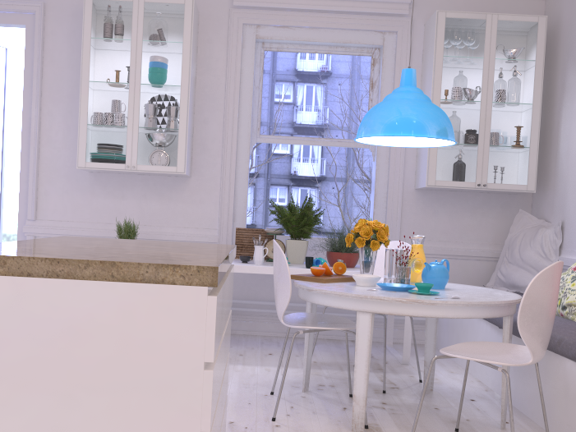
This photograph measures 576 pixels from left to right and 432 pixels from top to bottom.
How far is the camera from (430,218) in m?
5.91

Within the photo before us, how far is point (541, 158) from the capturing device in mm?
5813

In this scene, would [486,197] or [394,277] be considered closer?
[394,277]

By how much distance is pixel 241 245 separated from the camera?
18.2 feet

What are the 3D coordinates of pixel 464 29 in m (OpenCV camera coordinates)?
(1.30, -1.38, 5.52)

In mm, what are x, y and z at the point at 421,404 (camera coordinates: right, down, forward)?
(533, 756, 2919)

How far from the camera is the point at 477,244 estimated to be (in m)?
5.91

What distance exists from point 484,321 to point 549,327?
5.55 ft

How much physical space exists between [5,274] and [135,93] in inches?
159

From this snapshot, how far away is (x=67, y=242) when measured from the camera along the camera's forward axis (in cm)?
225

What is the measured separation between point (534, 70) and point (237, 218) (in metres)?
2.51

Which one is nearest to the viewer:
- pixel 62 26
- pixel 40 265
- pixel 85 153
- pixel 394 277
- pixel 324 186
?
pixel 40 265

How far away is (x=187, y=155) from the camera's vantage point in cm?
551

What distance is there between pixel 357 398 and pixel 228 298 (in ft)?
4.17

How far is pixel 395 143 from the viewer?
4.41 m

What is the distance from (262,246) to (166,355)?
134 inches

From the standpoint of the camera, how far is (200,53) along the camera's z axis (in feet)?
19.1

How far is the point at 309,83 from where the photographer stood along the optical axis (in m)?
6.01

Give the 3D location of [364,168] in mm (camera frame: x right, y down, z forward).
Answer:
(958, -591, 9244)

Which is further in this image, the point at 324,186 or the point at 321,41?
the point at 324,186

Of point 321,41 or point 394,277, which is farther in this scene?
point 321,41

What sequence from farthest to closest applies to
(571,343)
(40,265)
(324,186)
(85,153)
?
(324,186) → (85,153) → (571,343) → (40,265)

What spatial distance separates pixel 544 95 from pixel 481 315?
3114 millimetres
